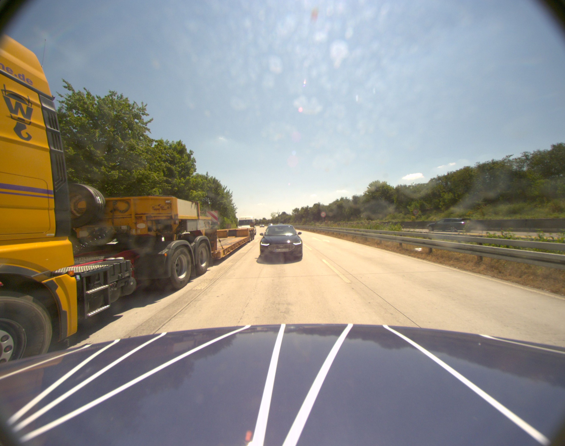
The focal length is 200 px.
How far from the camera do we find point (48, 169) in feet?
7.12

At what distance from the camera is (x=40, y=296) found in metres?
2.10

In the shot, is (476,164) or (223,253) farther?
(476,164)

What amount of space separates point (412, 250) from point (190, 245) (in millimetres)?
9642

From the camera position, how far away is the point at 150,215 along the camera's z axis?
4352 millimetres

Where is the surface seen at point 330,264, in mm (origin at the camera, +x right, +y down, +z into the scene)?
(1807, 1520, 7613)

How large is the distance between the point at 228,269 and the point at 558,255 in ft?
28.5

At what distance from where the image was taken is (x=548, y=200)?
17160mm

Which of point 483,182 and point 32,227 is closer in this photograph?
point 32,227

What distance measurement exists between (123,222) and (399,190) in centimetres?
4260

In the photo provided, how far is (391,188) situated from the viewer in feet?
141

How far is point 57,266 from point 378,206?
46.5 meters

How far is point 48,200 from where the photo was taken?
7.00 feet

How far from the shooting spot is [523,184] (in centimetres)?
1917

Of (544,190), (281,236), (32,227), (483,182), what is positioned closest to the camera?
(32,227)

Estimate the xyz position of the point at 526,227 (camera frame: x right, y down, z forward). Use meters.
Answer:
(20.36, 0.22, 16.60)

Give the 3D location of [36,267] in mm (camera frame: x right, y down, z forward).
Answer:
(-2558, 441, 2058)

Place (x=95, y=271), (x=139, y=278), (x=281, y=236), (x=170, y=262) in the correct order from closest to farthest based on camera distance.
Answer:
(x=95, y=271)
(x=139, y=278)
(x=170, y=262)
(x=281, y=236)

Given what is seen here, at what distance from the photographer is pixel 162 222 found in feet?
14.7

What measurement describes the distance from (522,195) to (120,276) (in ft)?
100

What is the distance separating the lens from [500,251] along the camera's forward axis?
6286mm

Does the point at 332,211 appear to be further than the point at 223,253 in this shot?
Yes

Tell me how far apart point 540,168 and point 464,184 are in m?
6.59
